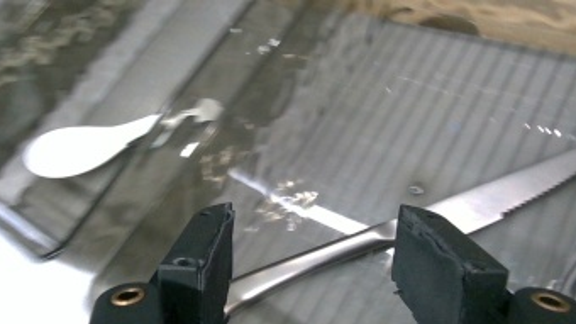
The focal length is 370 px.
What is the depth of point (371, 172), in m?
0.211
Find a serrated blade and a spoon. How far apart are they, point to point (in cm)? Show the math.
Serrated blade: at (476, 207), depth ≈ 18.4 cm
Spoon: at (70, 150), depth ≈ 25.7 cm
Gap in the image plane ≈ 24.9 cm
Depth gap = 25.7 − 18.4 = 7.3 cm
Distance = √(gap in the image plane² + depth gap²) = √(24.9² + 7.3²) = 25.9 cm
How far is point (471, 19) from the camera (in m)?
0.232
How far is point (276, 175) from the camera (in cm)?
22.4
